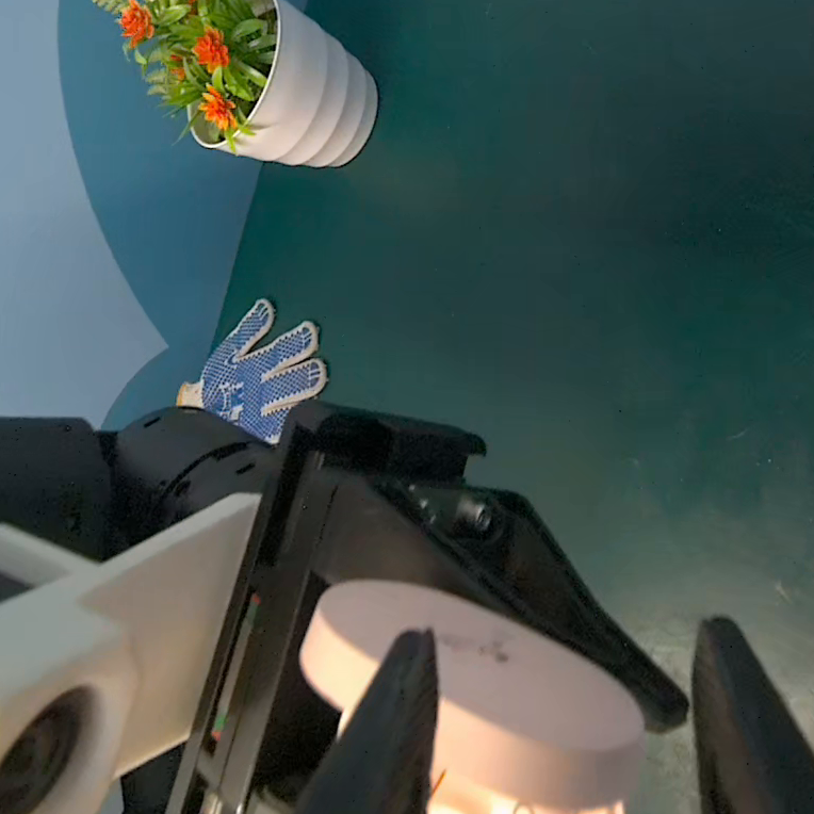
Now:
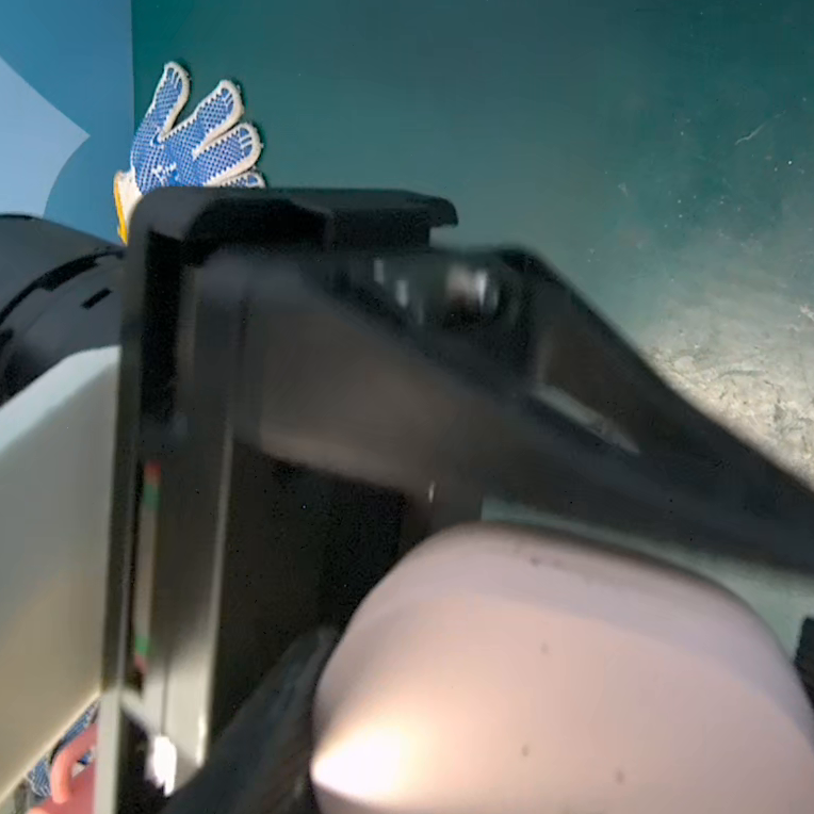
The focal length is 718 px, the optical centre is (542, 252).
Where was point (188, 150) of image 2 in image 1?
[258, 374]
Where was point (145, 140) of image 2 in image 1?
[220, 359]
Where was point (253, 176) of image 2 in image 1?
[313, 404]
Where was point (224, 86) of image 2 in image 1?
[305, 326]
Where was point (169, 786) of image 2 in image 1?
moved
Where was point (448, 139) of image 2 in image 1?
[493, 399]
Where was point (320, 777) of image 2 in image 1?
moved
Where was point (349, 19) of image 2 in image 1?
[426, 293]
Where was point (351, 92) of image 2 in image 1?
[416, 349]
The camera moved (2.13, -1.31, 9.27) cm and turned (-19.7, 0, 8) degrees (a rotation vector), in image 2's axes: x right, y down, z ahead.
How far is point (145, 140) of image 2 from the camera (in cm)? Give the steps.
Same point in image 1: (220, 359)
Lens distortion: small
With the camera's turn undone = (220, 359) rotated by (19.7, 0, -8) degrees = (221, 155)
Shift in x = 221 - 145 = 76 px
Pixels from centre = 221 - 542 = -321 px
Depth = (focal length * move right - pixels from centre * move ahead) / shift = (718 * 2.13 - (-321) * 9.27) / 76 = (1529.34 - (-2975.67)) / 76 = 4505.01 / 76 = 59.3 cm
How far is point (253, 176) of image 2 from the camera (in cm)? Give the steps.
Same point in image 1: (313, 404)
Lens distortion: small, but non-square pixels can throw off triangulation
Depth: about 52.5 cm
